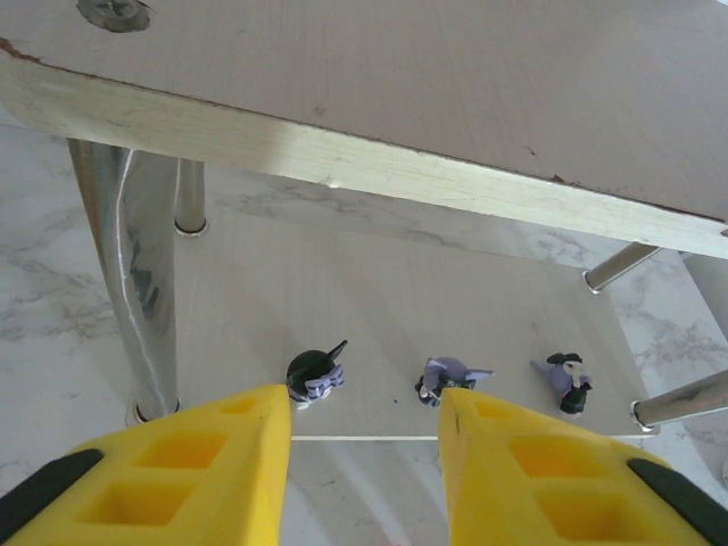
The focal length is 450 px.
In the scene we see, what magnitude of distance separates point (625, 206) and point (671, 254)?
789 mm

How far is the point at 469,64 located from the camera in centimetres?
12.1

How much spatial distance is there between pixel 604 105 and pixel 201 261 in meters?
0.322

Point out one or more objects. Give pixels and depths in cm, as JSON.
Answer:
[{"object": "figurines", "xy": [316, 373], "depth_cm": 30.9}]

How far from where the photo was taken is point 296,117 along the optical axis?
86 mm

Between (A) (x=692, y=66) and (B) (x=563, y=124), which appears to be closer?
(B) (x=563, y=124)

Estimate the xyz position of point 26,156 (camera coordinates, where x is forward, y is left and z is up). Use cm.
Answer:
(44.0, 33.5, 11.5)

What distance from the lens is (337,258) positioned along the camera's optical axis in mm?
426

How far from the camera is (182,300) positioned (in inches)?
13.91

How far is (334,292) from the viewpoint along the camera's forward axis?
1.332 feet

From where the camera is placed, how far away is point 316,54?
0.325ft

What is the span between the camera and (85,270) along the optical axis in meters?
0.403

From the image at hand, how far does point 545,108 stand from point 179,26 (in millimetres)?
94

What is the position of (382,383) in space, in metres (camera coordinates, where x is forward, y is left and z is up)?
(0.376, -0.017, -0.095)

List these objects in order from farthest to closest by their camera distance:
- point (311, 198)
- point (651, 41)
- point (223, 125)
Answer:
point (311, 198)
point (651, 41)
point (223, 125)

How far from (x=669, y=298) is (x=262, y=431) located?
791mm

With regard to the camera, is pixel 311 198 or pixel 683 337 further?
pixel 683 337

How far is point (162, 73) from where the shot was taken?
8.0 centimetres
